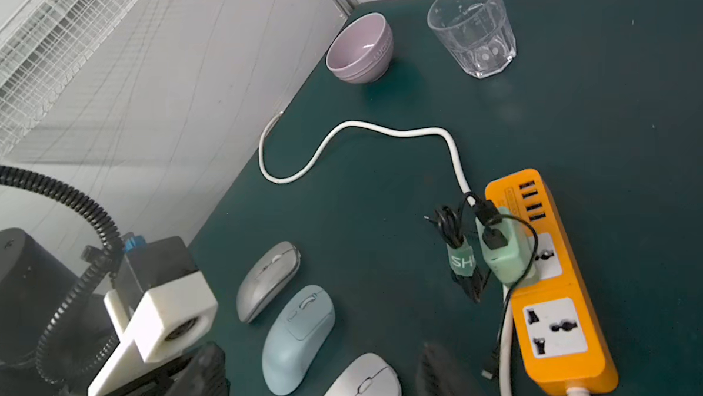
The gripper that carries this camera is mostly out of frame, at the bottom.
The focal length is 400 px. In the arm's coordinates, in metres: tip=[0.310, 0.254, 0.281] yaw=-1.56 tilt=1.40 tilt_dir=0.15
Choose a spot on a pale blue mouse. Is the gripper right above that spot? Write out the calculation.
Pale blue mouse: at (299, 332)
Where the gripper would land: below the picture
Error right in the picture ≈ -0.199 m
Error up in the picture ≈ 0.166 m
Picture right, in the arm's axes = (cos(yaw), sin(yaw)) = (cos(-1.56), sin(-1.56)) = (0.011, -1.000)
Picture up, in the arm's axes = (-sin(yaw), cos(yaw)) = (1.000, 0.011)
Move = error right × picture right + error up × picture up = -0.199 × (0.011, -1.000) + 0.166 × (1.000, 0.011) = (0.164, 0.201) m
Target = tip + move = (0.310, 0.254) + (0.164, 0.201) = (0.474, 0.455) m
Length of the move = √(0.164² + 0.201²) = 0.259 m
Lined up (within 0.02 m)? 0.259 ≥ 0.02, so no
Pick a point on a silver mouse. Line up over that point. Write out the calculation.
Silver mouse: at (272, 273)
Where the gripper would land: below the picture
Error right in the picture ≈ -0.253 m
Error up in the picture ≈ 0.258 m
Picture right, in the arm's axes = (cos(yaw), sin(yaw)) = (cos(-1.56), sin(-1.56)) = (0.011, -1.000)
Picture up, in the arm's axes = (-sin(yaw), cos(yaw)) = (1.000, 0.011)
Move = error right × picture right + error up × picture up = -0.253 × (0.011, -1.000) + 0.258 × (1.000, 0.011) = (0.255, 0.256) m
Target = tip + move = (0.310, 0.254) + (0.255, 0.256) = (0.565, 0.510) m
Length of the move = √(0.255² + 0.256²) = 0.361 m
Lined up before the move (within 0.02 m)? 0.361 ≥ 0.02, so no
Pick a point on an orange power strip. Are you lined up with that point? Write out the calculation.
Orange power strip: at (566, 353)
Where the gripper would land: below the picture
Error right in the picture ≈ 0.033 m
Error up in the picture ≈ 0.083 m
Picture right, in the arm's axes = (cos(yaw), sin(yaw)) = (cos(-1.56), sin(-1.56)) = (0.011, -1.000)
Picture up, in the arm's axes = (-sin(yaw), cos(yaw)) = (1.000, 0.011)
Move = error right × picture right + error up × picture up = 0.033 × (0.011, -1.000) + 0.083 × (1.000, 0.011) = (0.083, -0.032) m
Target = tip + move = (0.310, 0.254) + (0.083, -0.032) = (0.393, 0.222) m
Length of the move = √(0.083² + (-0.032)²) = 0.089 m
Lined up (within 0.02 m)? 0.089 ≥ 0.02, so no
